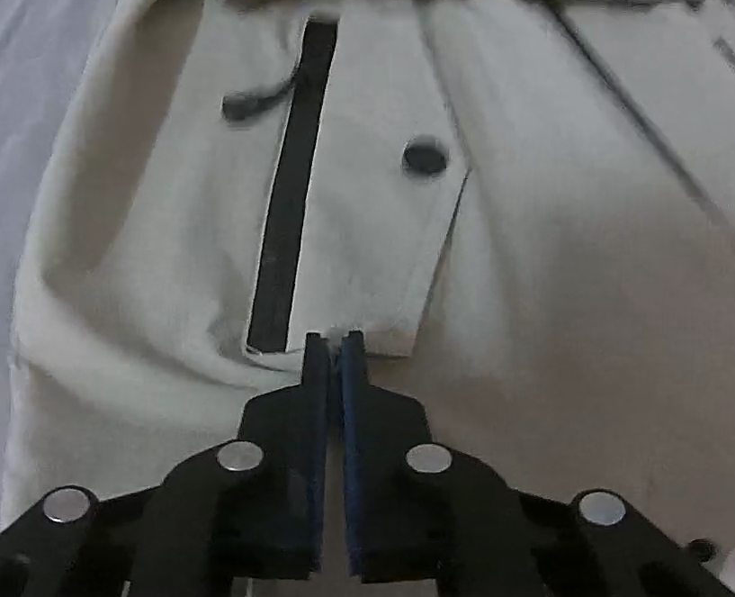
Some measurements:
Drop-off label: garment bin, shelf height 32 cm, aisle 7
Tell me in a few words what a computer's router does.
Directs traffic between networks
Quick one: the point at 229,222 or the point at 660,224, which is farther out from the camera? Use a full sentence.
Between the point at 660,224 and the point at 229,222, the greater distance from the camera belongs to the point at 660,224.
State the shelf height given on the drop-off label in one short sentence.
The shelf height is 32 cm.
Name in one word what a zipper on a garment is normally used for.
Fastening
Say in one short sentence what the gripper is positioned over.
The gripper is over a piece of light beige fabric clothing with a pocket.
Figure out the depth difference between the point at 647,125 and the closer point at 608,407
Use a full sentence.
The distance from the camera to the point at 647,125 exceeds that to the point at 608,407 by 0.074 m.
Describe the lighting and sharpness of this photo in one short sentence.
The photo is dimly lit and somewhat blurry.
